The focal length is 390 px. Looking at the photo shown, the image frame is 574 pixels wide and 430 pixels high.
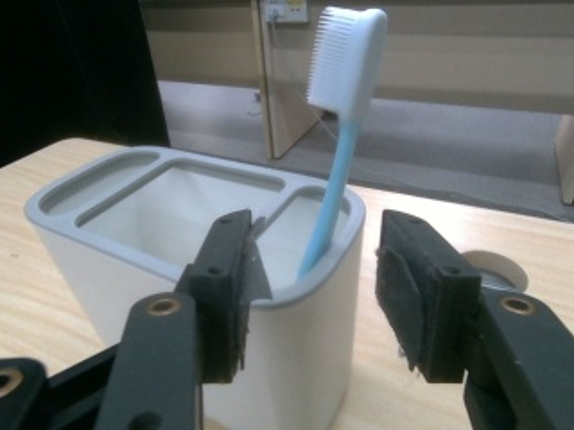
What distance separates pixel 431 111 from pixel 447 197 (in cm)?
89.2

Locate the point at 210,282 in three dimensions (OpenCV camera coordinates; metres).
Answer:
(-0.014, 0.012, 0.072)

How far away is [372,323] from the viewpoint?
0.816ft

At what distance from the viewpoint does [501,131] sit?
1.959 m

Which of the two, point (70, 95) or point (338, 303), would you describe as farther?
point (70, 95)

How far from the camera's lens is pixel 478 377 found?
0.230 feet

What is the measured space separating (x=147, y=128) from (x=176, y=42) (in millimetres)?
578

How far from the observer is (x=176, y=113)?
2.463 metres

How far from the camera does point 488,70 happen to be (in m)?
1.292

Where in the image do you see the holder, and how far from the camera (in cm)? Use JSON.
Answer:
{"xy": [135, 233], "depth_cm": 20.5}

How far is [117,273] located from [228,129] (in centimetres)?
212.7

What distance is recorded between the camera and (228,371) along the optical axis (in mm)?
75

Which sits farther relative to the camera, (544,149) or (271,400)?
(544,149)

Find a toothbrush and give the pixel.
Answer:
(341,135)

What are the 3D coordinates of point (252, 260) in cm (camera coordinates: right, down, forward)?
(-0.8, 1.0, 8.9)

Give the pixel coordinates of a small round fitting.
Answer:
(483, 267)

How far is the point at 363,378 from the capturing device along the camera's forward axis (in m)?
0.218

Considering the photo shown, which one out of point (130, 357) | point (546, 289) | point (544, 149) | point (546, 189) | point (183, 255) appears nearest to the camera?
point (130, 357)

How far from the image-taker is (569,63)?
1.189 m

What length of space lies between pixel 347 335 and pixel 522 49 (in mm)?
1386
